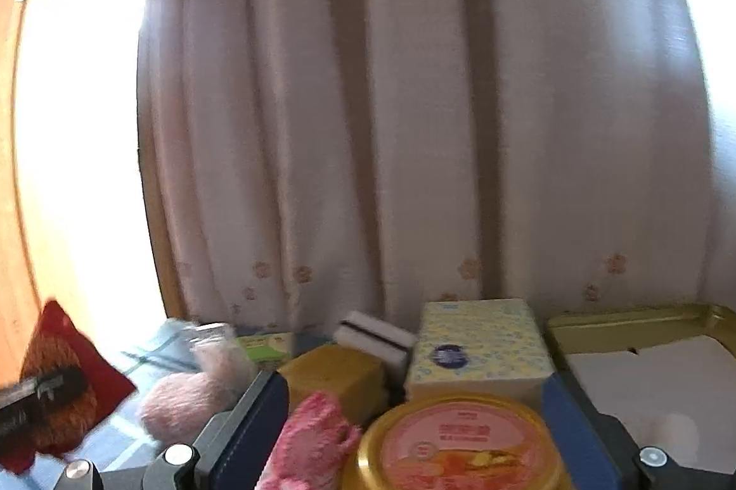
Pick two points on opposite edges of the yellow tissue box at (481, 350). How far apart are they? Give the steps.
Physical span ≈ 9.3 cm
Edges: (413, 345), (549, 355)
Span in pixels = √((549 − 413)² + (355 − 345)²) = 136 px
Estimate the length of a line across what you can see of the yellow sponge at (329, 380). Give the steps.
Physical span ≈ 8.1 cm
Edges: (279, 369), (390, 393)
Span in pixels = √((390 − 279)² + (393 − 369)²) = 114 px
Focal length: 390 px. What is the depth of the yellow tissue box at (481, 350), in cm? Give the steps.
Depth = focal length × physical span / span in pixels = 390 × 9.3 / 136 = 26.7 cm
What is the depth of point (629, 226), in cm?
29.3
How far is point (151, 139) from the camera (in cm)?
41.6
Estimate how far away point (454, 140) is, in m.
0.296
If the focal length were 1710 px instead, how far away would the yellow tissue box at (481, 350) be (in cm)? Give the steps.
Depth = focal length × physical span / span in pixels = 1710 × 9.3 / 136 = 116.9 cm
